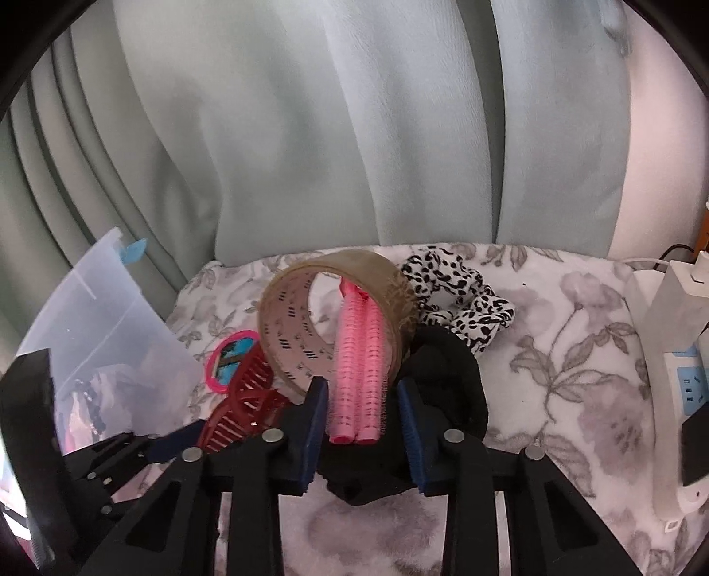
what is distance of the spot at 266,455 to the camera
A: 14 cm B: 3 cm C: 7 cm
C
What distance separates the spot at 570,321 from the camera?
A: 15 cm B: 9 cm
A
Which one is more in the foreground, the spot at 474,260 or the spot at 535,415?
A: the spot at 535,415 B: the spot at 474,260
A
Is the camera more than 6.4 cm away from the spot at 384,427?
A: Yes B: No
A
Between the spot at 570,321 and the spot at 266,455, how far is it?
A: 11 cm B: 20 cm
B
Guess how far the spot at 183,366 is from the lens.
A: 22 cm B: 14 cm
A
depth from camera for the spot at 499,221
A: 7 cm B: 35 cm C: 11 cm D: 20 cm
D
